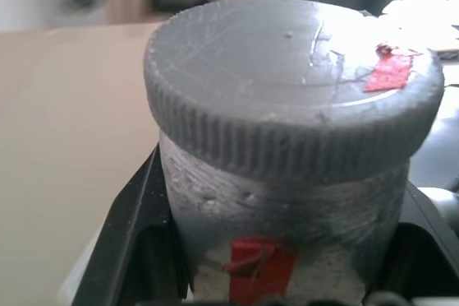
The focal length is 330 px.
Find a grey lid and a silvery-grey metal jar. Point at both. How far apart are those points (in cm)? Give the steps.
Grey lid: at (255, 82), depth ≈ 5.5 cm
Silvery-grey metal jar: at (279, 149), depth ≈ 5.0 cm
Gap in the image plane ≈ 1.1 cm
Depth gap = 5.5 - 5.0 = 0.5 cm
Total distance = √(gap in the image plane² + depth gap²) = √(1.1² + 0.5²) = 1.2 cm
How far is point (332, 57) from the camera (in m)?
0.059
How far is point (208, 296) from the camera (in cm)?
6.6
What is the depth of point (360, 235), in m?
0.057
